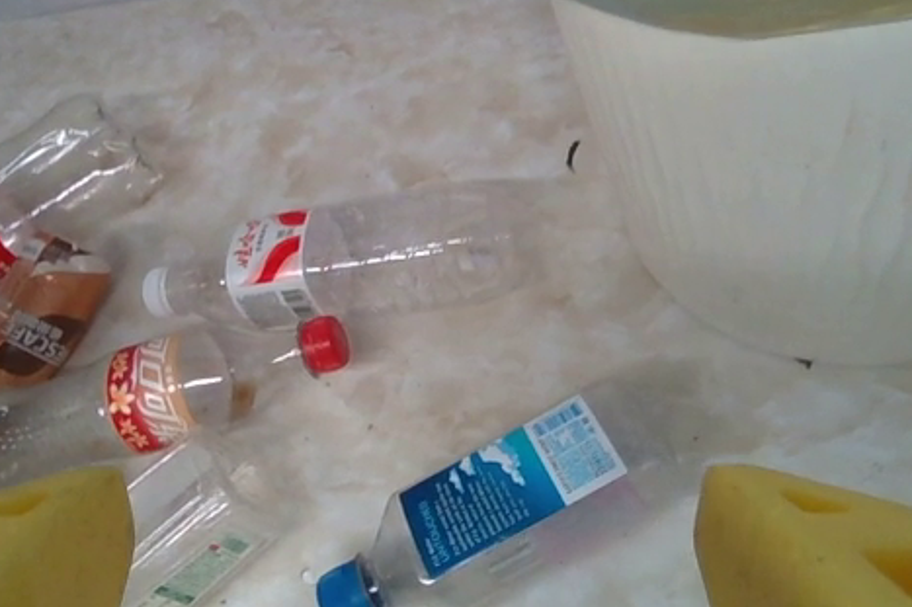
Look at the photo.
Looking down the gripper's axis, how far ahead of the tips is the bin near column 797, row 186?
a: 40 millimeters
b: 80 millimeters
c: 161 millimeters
c: 161 millimeters
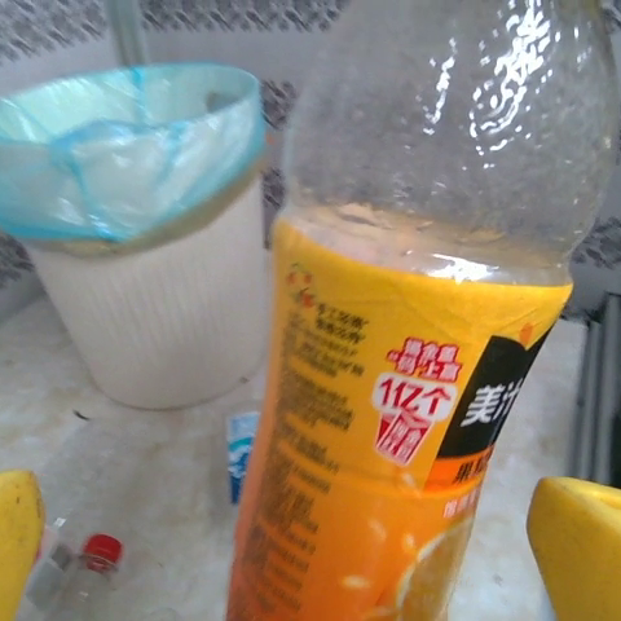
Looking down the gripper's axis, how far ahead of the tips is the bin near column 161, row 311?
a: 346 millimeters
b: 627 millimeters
a: 346 millimeters
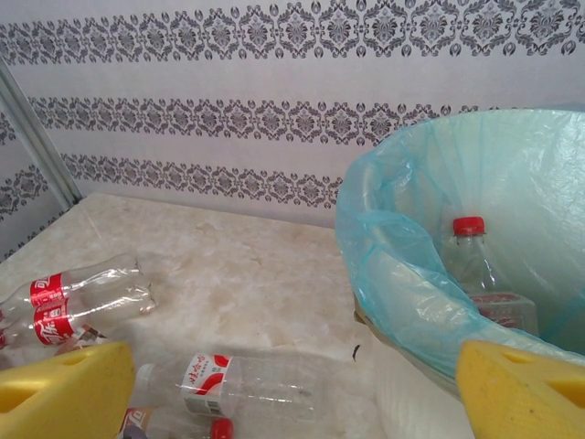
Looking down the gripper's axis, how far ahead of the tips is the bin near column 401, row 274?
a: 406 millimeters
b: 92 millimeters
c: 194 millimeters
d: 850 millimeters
b: 92 millimeters
